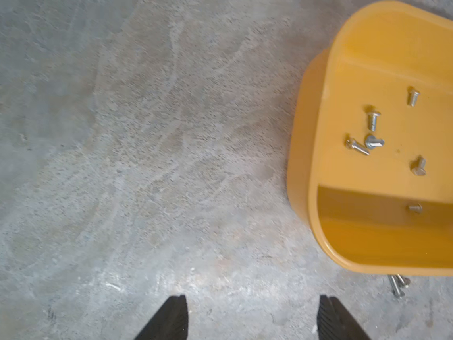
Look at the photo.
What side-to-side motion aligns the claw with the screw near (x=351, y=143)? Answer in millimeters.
82 millimeters to the right or so.
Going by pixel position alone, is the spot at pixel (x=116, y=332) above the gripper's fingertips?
No.
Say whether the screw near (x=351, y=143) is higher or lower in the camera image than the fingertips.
In the camera image, the screw near (x=351, y=143) appears higher than the fingertips.
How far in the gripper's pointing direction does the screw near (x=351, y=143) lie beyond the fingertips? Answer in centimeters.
I'd say 15 centimeters.
